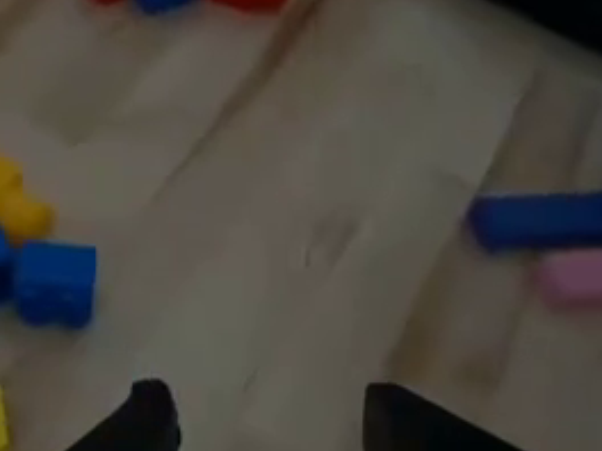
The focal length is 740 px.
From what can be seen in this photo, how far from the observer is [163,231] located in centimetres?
34.7

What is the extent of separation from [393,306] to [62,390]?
0.518 feet

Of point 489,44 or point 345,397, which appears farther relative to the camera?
point 489,44

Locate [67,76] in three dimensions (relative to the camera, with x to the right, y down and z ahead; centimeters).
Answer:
(-12.5, -8.0, 38.9)

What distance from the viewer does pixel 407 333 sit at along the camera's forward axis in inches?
13.70

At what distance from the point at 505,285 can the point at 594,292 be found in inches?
1.61

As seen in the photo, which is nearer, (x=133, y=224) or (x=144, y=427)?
(x=144, y=427)

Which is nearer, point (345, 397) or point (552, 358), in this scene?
point (345, 397)

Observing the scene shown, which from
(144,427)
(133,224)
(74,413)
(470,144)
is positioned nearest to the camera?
(144,427)

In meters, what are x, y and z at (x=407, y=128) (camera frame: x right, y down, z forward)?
(0.057, -0.053, 0.429)

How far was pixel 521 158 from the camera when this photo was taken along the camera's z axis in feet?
1.435

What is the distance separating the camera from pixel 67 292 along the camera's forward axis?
284 millimetres

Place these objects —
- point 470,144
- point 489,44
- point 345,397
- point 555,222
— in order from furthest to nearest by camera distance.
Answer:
point 489,44 > point 470,144 > point 555,222 > point 345,397

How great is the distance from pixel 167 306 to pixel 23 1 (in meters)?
0.211

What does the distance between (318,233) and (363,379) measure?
0.079 metres

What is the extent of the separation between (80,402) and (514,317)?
8.26 inches

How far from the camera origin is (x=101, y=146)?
36.7 cm

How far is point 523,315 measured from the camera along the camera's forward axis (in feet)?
1.220

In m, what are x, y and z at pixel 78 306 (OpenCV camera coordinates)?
(-0.090, 0.032, 0.288)

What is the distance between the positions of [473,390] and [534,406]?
0.096 feet

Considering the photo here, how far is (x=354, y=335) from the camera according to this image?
1.117ft

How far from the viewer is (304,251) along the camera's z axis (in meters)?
0.361

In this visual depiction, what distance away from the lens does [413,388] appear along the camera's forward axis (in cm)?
33.2
